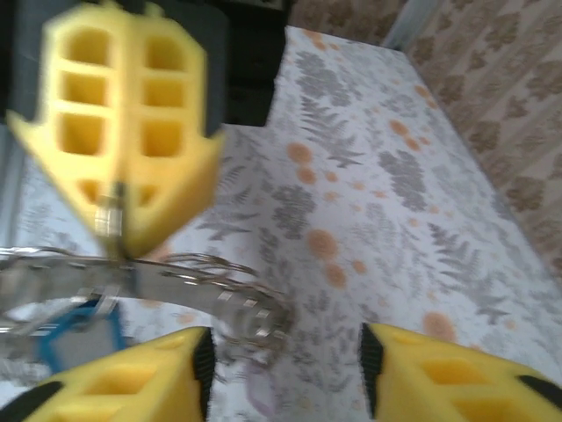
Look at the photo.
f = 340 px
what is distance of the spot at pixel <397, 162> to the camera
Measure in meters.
0.565 m
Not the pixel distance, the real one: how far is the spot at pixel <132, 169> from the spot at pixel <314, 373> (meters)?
0.301 m
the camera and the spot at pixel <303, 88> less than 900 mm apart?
yes
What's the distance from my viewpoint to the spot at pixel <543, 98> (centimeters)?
58.4 cm
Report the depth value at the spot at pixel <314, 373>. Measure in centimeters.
32.8 cm
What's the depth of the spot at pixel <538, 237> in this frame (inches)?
23.2 in
